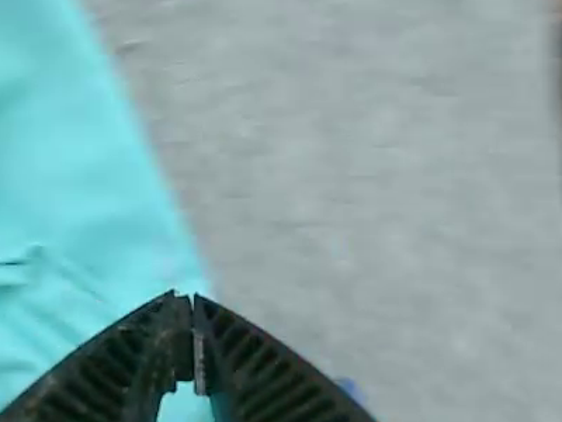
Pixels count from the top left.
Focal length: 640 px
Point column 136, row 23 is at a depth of 267mm.
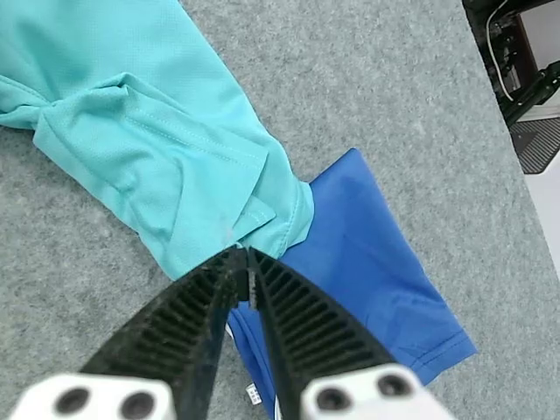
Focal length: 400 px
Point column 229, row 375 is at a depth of 277mm.
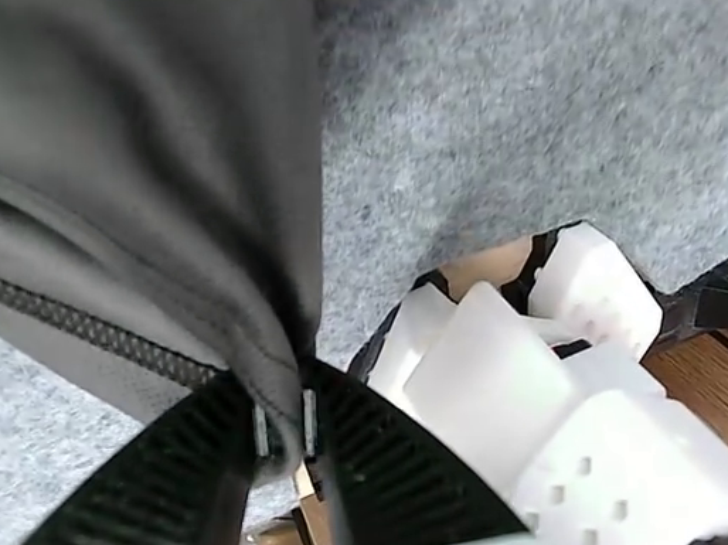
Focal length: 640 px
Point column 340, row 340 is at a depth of 198mm.
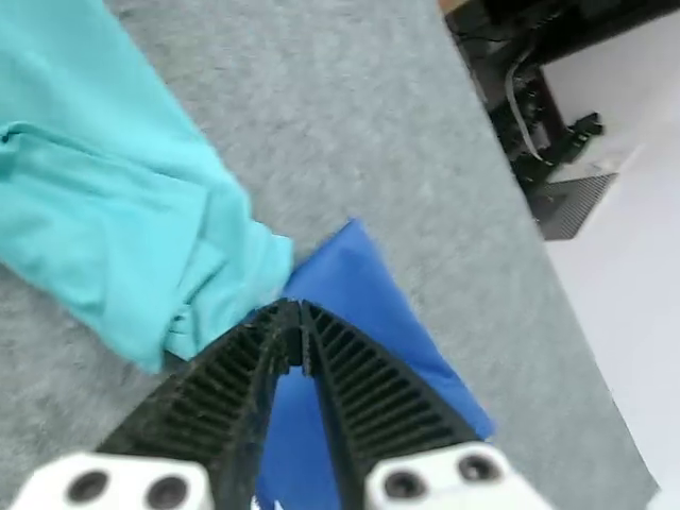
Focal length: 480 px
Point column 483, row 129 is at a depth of 434mm.
